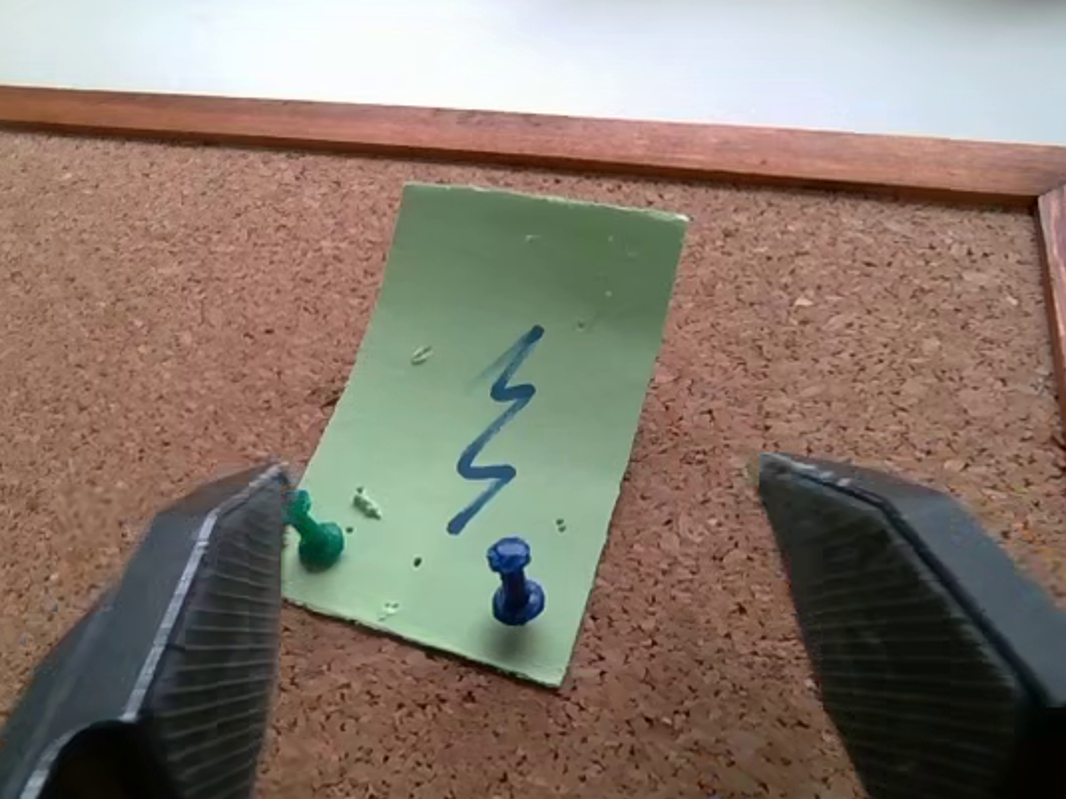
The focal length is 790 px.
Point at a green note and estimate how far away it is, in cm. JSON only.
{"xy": [513, 291], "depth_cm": 13.5}
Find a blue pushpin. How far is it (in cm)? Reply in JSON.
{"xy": [517, 600], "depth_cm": 10.5}
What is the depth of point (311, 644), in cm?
11.4
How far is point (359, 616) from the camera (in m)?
0.12
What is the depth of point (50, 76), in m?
0.23
